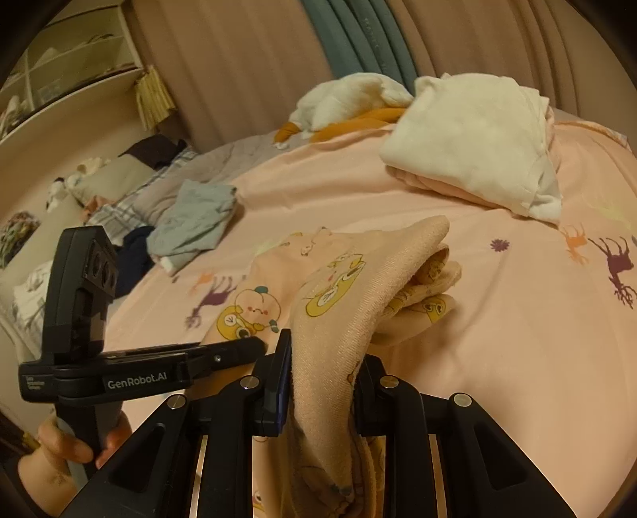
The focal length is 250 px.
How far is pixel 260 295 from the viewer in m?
0.185

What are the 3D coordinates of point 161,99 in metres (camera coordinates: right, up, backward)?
(-0.944, 1.046, -0.962)

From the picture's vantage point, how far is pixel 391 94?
1.522 feet

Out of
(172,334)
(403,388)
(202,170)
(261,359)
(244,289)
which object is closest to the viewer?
(403,388)

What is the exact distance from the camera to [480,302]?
0.194 meters

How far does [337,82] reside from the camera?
537mm

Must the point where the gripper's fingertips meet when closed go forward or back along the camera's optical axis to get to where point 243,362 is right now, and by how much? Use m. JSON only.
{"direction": "forward", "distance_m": 0.022}

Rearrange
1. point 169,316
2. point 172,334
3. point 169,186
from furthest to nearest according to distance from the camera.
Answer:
point 169,186 → point 169,316 → point 172,334

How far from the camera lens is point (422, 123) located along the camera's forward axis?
30.4cm

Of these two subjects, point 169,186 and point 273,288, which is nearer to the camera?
point 273,288

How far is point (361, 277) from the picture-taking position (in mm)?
103

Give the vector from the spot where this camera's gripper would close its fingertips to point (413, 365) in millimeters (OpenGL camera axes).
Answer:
(78, -39, -52)

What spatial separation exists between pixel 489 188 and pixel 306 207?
346 mm

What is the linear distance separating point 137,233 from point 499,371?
0.826 metres

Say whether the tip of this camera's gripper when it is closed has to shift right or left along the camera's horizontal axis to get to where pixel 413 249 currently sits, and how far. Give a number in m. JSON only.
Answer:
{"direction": "right", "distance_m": 0.040}

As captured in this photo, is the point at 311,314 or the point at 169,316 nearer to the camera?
the point at 311,314

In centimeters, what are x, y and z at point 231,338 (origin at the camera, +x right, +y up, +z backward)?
(-6.3, -4.8, -16.7)

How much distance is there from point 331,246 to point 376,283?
0.110 metres

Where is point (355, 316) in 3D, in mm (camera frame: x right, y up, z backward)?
(13, -15, -86)

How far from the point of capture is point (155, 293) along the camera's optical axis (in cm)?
48.7

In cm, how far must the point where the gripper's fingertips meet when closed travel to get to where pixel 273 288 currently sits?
7.5

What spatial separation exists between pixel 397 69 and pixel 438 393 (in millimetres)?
1202

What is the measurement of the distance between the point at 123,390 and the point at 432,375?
0.667 feet

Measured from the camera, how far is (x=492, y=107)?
222mm

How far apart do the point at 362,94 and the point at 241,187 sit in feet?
1.299

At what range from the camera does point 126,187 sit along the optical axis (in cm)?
89.7

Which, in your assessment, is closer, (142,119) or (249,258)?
(249,258)
